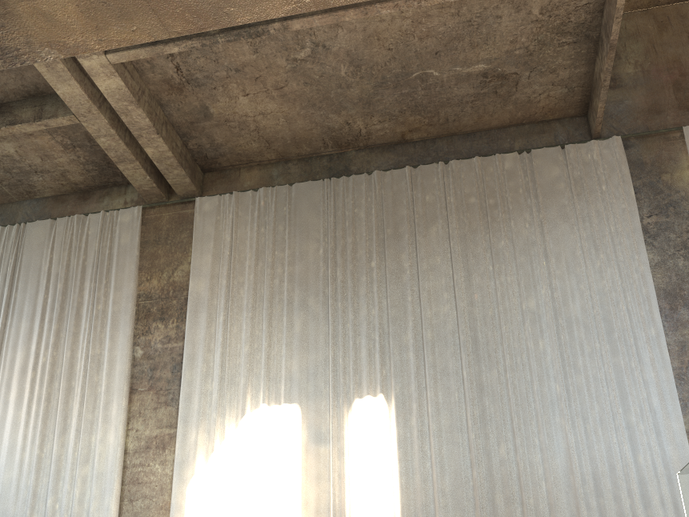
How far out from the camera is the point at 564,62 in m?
11.7

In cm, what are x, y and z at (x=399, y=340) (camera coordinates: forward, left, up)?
(1124, -89, -132)

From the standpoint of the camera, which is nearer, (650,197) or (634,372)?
(634,372)

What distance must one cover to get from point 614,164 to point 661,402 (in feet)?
13.7

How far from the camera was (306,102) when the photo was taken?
12371 mm

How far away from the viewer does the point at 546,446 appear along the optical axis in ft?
32.6

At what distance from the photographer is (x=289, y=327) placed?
1177 centimetres

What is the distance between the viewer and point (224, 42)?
10503 mm

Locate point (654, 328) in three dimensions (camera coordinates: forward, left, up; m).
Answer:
(10.51, -4.68, -1.05)

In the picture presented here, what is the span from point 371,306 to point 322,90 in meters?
3.68

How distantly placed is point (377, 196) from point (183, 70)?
150 inches

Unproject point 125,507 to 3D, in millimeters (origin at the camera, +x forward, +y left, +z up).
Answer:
(10985, 3544, -4008)

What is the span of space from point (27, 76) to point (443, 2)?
263 inches

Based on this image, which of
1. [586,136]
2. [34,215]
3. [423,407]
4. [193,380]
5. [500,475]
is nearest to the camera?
[500,475]

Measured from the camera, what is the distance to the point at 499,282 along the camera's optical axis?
11.3 meters

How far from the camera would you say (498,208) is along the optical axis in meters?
12.1

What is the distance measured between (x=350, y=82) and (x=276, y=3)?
27.8 feet

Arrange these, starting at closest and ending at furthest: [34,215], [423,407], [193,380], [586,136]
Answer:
[423,407]
[193,380]
[586,136]
[34,215]

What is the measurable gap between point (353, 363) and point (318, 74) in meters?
4.71

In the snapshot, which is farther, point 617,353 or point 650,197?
point 650,197

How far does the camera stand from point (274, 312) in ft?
39.4

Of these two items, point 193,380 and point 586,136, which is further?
point 586,136

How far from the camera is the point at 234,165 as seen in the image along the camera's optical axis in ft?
45.3
